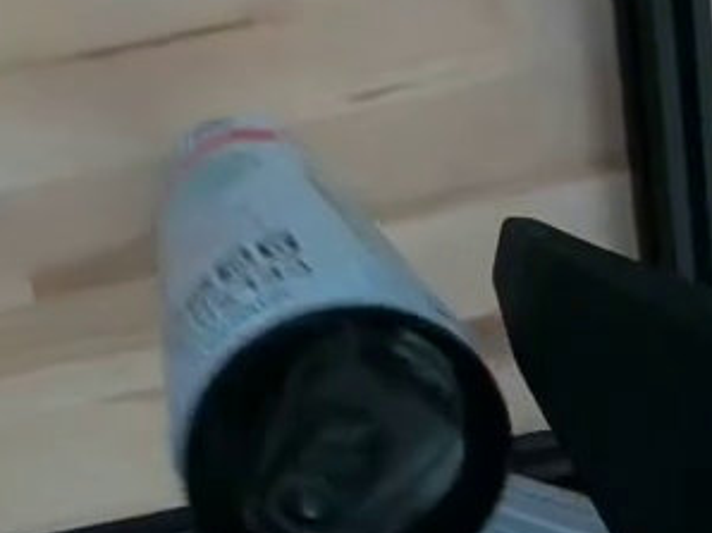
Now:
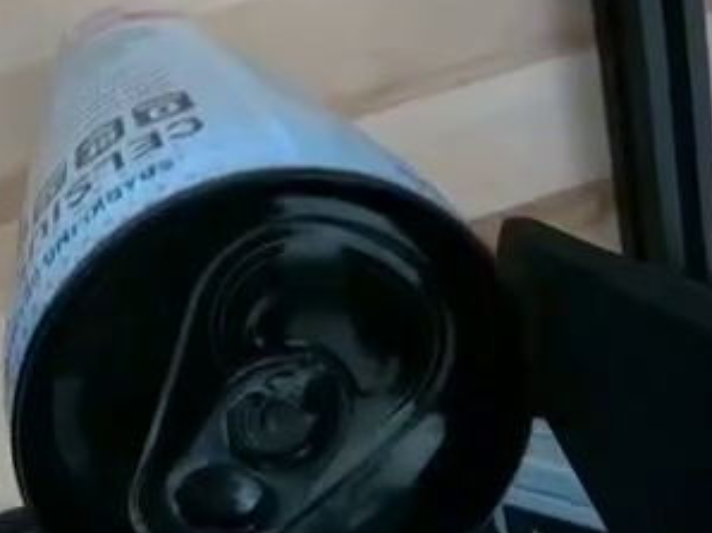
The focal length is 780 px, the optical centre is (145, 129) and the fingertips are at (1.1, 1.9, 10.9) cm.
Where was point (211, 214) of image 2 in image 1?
[310, 330]
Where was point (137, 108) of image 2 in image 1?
[260, 243]
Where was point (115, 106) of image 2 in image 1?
[239, 231]
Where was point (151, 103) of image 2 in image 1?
[269, 240]
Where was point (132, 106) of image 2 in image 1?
[255, 239]
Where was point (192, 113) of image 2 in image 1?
[300, 257]
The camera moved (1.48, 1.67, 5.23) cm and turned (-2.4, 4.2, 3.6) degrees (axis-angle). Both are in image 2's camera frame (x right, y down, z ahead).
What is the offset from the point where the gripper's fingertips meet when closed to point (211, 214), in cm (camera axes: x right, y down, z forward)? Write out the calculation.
Same point in image 1: (310, 330)
Lens distortion: small
Without the rotation = (310, 330) rotated by (2.4, -4.2, -3.6) degrees = (261, 284)
Disparity in y = 284 − 214 = 70 px
Pixels from centre = 284 − 129 = 155 px
Depth = (focal length × move down − pixels from centre × move ahead) ÷ disparity = (780 × 1.67 − 155 × 5.23) ÷ 70 = (1302.6 − 810.65) ÷ 70 = 491.95 ÷ 70 = 7.0 cm
Right of the camera = (x − centre x) × depth ÷ focal length = (211 − 145) × 7.0 ÷ 780 = 0.6 cm
Down from the camera = (y − centre y) × depth ÷ focal length = (214 − 129) × 7.0 ÷ 780 = 0.8 cm
Offset = (right, down, depth) − fingertips = (0.6, 0.8, 7.0) − (1.1, 1.9, 10.9) = (-0.5, -1.1, -3.9) cm
Is that point where the fingertips would close? no
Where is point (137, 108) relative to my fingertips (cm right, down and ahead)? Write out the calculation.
Same point in image 1: (260, 243)
Lens distortion: small
Without the rotation = (260, 243) rotated by (2.4, -4.2, -3.6) degrees = (207, 203)
Disparity in y = 203 − 108 = 95 px
Pixels from centre = 203 − 129 = 74 px
Depth = (focal length × move down − pixels from centre × move ahead) ÷ disparity = (780 × 1.67 − 74 × 5.23) ÷ 95 = (1302.6 − 387.02) ÷ 95 = 915.58 ÷ 95 = 9.6 cm
Right of the camera = (x − centre x) × depth ÷ focal length = (137 − 145) × 9.6 ÷ 780 = -0.1 cm
Down from the camera = (y − centre y) × depth ÷ focal length = (108 − 129) × 9.6 ÷ 780 = -0.3 cm
Offset = (right, down, depth) − fingertips = (-0.1, -0.3, 9.6) − (1.1, 1.9, 10.9) = (-1.2, -2.2, -1.3) cm
Is that point where the fingertips would close? no
